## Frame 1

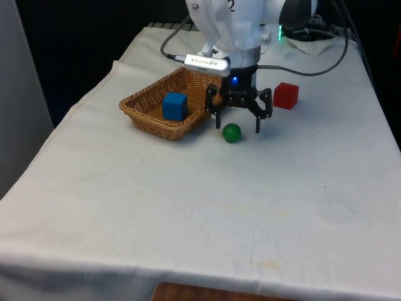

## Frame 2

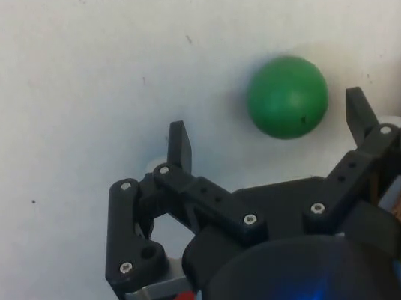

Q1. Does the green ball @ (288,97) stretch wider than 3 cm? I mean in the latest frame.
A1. Yes.

